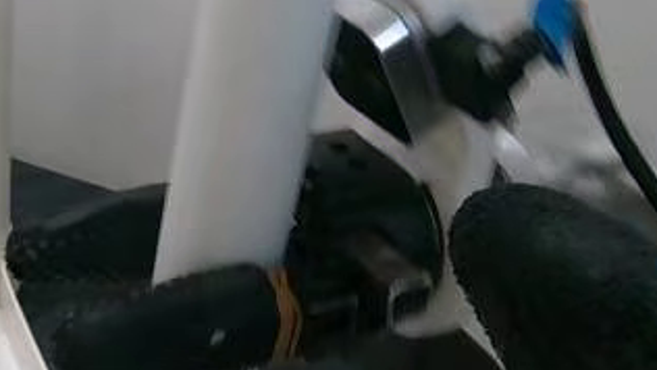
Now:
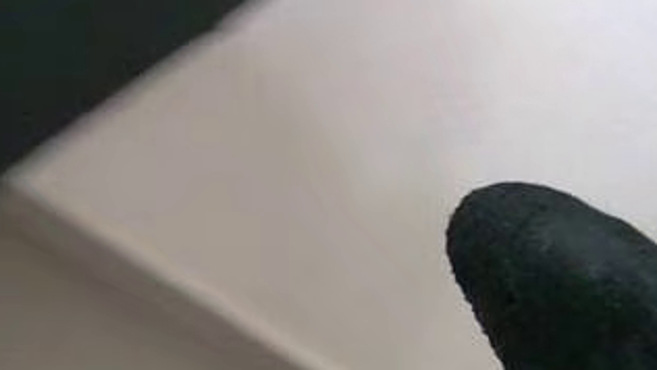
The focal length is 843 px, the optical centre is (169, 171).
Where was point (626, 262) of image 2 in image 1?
on the gripper
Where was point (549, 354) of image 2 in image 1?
on the gripper
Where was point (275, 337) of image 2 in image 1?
out of view
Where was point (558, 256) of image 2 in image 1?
on the gripper
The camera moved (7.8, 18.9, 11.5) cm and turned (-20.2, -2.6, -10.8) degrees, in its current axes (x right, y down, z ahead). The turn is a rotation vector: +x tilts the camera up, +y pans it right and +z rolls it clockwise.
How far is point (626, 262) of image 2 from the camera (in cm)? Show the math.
Match in image 1: it moves with the camera, so can't triangulate
Depth by eye ≈ 7.7 cm
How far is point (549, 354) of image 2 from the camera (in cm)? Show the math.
Match in image 1: it moves with the camera, so can't triangulate
Depth by eye ≈ 8.2 cm
